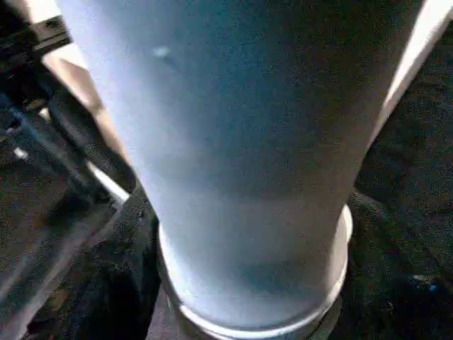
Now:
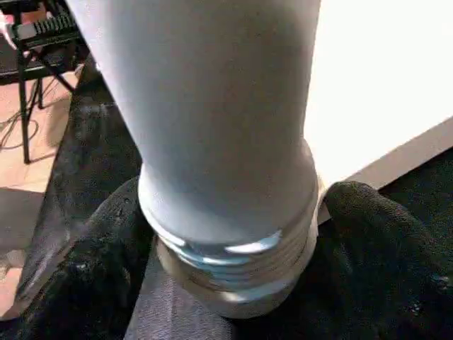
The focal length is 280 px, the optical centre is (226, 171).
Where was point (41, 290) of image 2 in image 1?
on the gripper
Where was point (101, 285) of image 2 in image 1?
on the gripper
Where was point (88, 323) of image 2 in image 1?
on the gripper
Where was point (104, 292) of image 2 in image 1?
on the gripper
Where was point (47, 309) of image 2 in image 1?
on the gripper
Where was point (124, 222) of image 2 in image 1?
on the gripper
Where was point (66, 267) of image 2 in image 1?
on the gripper
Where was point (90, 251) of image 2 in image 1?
on the gripper
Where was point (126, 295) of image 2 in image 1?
on the gripper
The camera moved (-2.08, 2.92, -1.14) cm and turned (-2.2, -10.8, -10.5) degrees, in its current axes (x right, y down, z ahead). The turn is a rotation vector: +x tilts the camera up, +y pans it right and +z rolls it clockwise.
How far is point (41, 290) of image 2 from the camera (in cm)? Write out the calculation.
Match in image 1: it moves with the camera, so can't triangulate
Depth by eye ≈ 5.5 cm
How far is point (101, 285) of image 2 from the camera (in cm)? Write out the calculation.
Match in image 1: it moves with the camera, so can't triangulate
Depth by eye ≈ 6.1 cm
